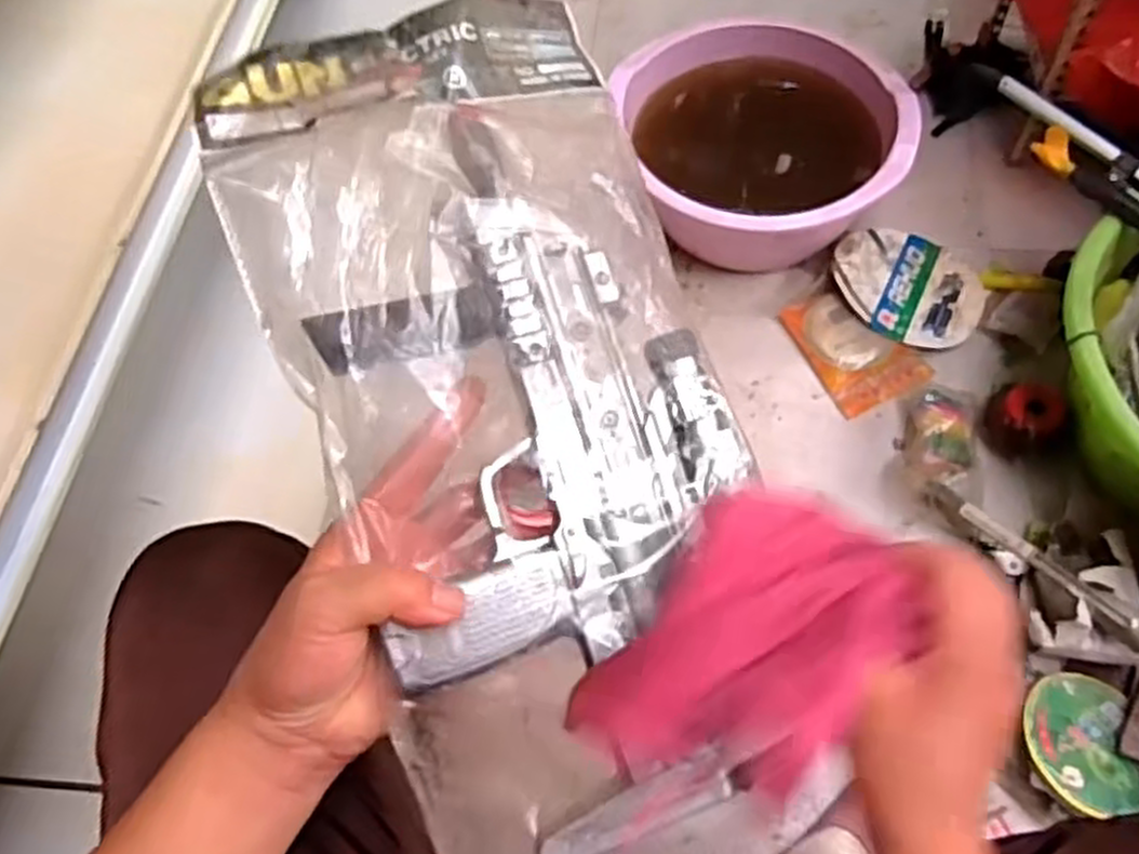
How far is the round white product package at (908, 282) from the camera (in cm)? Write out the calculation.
Edges: (833, 252), (981, 320)
True span ≈ 21.5 cm
Span in the image = √((981 - 833)² + (320 - 252)²) = 163 px
Focal length ≈ 870 px
Depth = focal length · true span / span in the image = 870 · 21.5 / 163 = 114.8 cm
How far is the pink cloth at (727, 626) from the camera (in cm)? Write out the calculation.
Edges: (833, 507), (635, 778)
True span ≈ 12.9 cm
Span in the image = √((833 - 635)² + (778 - 507)²) = 336 px
Depth = focal length · true span / span in the image = 870 · 12.9 / 336 = 33.4 cm
